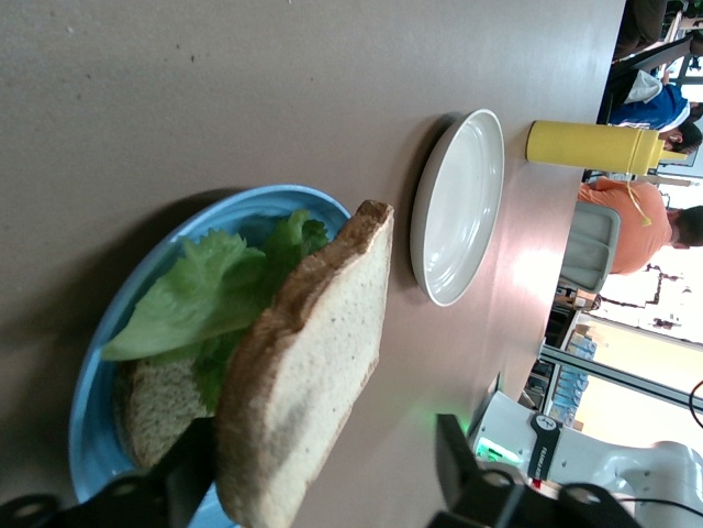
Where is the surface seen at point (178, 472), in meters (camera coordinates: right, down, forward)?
(-0.050, 0.058, 0.120)

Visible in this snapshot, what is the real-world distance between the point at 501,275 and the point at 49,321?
2.269ft

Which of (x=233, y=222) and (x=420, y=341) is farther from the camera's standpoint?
(x=420, y=341)

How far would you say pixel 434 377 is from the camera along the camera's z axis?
0.57 m

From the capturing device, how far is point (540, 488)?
0.78 meters

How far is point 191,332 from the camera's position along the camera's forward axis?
0.16 m

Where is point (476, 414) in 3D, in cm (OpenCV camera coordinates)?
(25.0, 29.9, 87.4)

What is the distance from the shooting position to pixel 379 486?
0.50 metres

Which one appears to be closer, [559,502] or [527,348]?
[559,502]

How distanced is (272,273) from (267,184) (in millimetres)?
66

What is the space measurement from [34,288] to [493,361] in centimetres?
84.9

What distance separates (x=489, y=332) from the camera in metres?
0.78

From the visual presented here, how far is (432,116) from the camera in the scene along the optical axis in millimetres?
378

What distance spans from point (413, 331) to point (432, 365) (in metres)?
0.11

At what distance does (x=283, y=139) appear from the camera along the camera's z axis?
0.24 m

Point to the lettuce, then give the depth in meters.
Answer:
(209, 292), 0.170 meters

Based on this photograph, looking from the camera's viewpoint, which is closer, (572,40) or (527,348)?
(572,40)

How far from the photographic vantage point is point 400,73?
31.8 centimetres
